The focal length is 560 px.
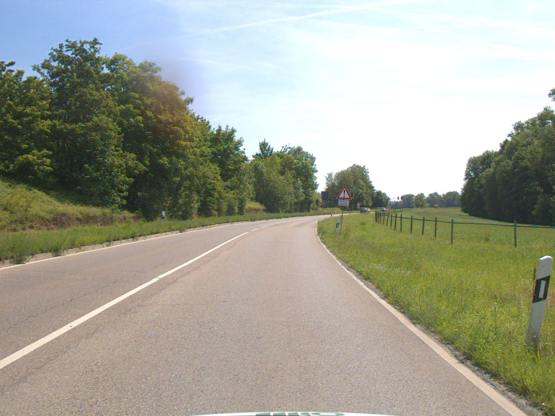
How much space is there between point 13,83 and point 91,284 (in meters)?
28.4

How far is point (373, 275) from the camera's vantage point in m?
12.0

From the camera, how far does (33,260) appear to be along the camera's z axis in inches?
549

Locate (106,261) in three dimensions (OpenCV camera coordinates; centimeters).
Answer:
(-439, 131, 1433)

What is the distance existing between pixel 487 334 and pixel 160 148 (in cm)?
3786

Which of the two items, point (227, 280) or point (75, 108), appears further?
point (75, 108)

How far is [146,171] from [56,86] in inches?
381

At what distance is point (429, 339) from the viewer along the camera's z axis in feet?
21.4

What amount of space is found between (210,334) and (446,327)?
9.45ft

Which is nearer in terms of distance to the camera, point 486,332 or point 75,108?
point 486,332

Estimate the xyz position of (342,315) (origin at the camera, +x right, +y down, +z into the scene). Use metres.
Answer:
(0.92, 1.45, 7.92)

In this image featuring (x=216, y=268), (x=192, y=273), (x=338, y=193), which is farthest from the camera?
(x=338, y=193)

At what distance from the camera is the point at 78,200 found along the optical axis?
35.1 meters

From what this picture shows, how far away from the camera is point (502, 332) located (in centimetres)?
589

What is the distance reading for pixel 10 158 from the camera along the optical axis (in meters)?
32.5

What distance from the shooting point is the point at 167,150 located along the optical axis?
149ft

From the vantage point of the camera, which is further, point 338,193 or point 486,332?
point 338,193

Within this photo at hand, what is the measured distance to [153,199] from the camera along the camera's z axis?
41.6m

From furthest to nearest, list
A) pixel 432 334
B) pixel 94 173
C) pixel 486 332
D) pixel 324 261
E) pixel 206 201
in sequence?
1. pixel 206 201
2. pixel 94 173
3. pixel 324 261
4. pixel 432 334
5. pixel 486 332

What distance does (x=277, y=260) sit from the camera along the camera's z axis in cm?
1611

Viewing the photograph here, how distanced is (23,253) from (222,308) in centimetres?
790

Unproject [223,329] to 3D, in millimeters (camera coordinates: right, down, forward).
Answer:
(-662, 1416, 6861)

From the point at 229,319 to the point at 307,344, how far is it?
1.53 metres
